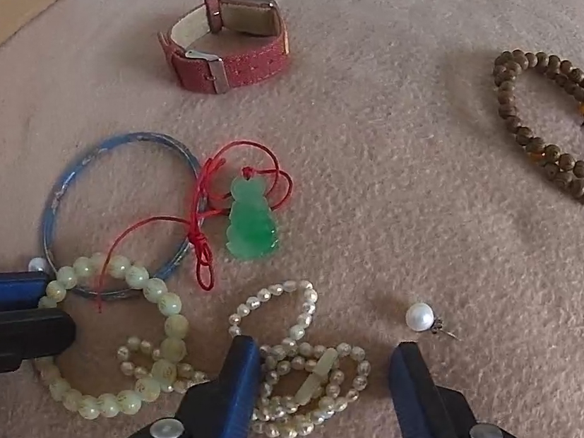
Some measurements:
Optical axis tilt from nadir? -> 31 deg
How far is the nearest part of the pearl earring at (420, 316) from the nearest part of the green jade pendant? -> 46 mm
